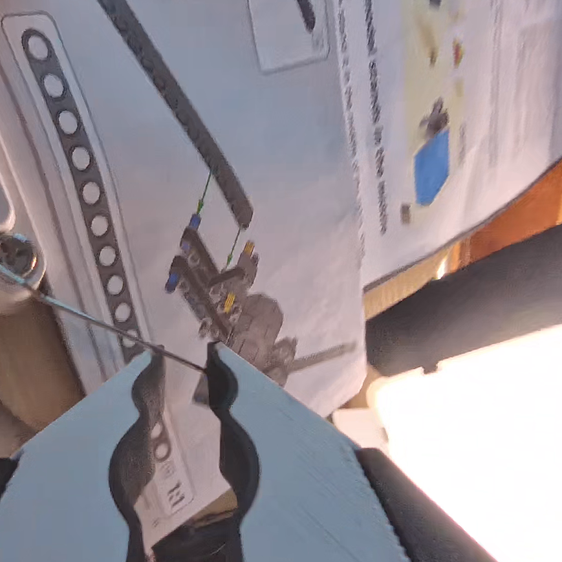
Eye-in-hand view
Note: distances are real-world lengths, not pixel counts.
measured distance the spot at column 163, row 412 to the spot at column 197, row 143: 8.2 centimetres.
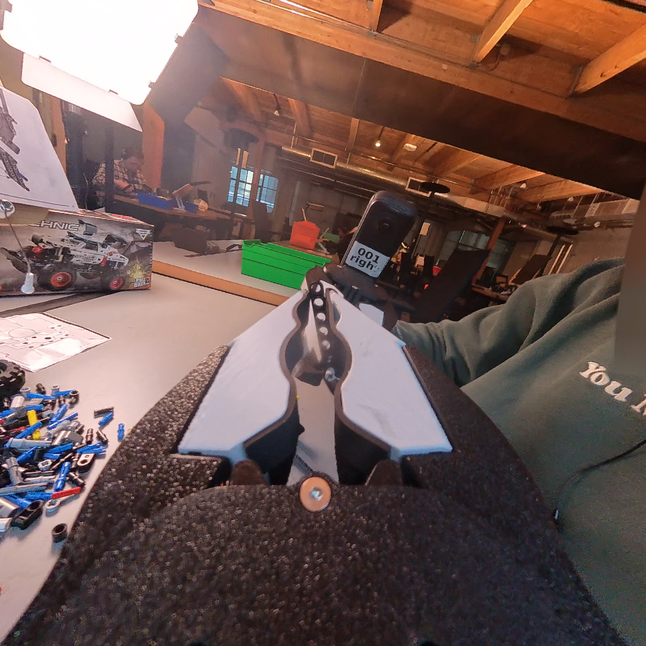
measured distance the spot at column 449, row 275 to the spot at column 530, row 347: 112.1 centimetres.
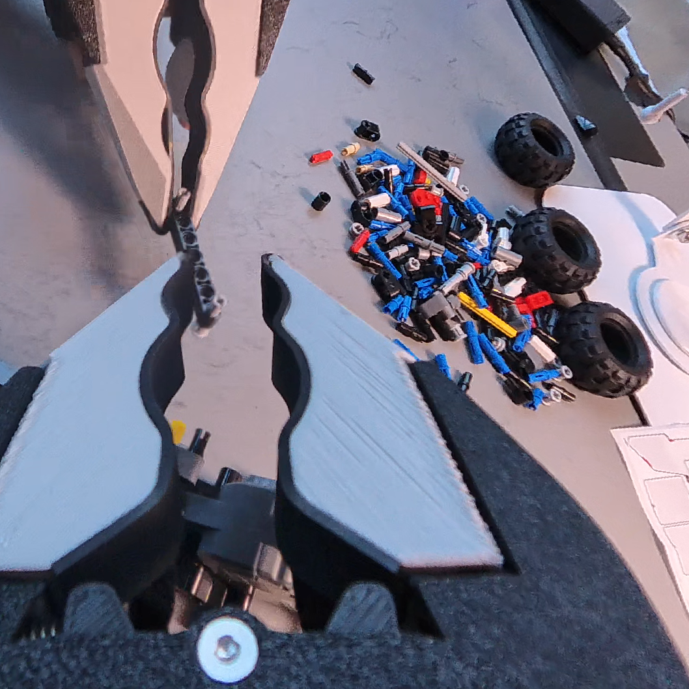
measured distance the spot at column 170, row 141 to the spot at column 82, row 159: 6.1 centimetres.
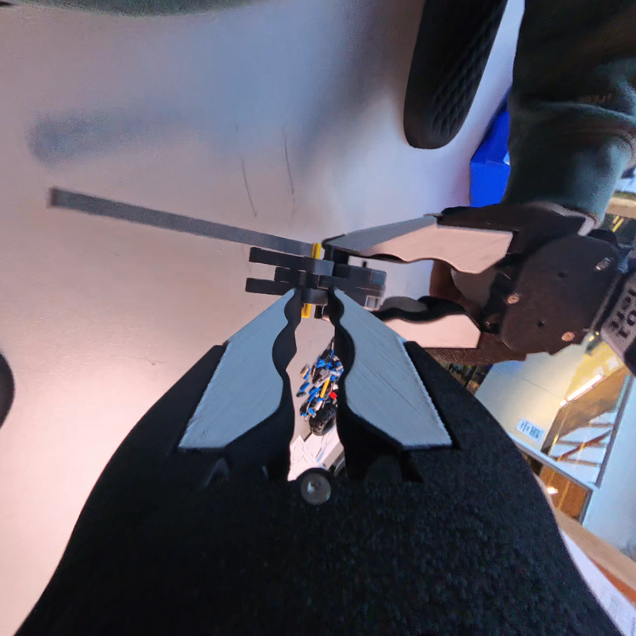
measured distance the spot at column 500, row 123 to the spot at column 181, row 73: 47.5 centimetres.
